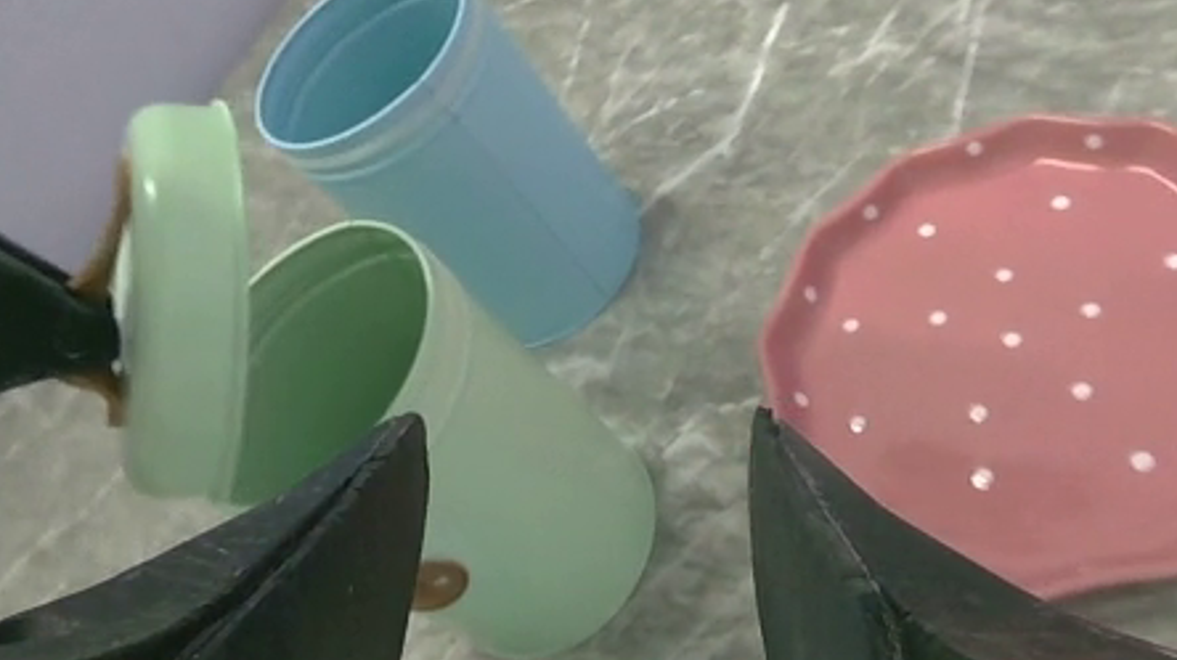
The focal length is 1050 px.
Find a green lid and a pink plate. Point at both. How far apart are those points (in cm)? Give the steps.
Green lid: pixel (178, 290), depth ≈ 24.1 cm
Pink plate: pixel (1061, 337), depth ≈ 37.5 cm
Offset across the image ≈ 26.2 cm
Depth offset = 37.5 - 24.1 = 13.4 cm
Distance = √(offset across the image² + depth offset²) = √(26.2² + 13.4²) = 29.4 cm
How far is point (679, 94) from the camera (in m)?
0.555
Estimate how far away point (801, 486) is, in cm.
11.2
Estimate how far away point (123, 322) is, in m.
0.265
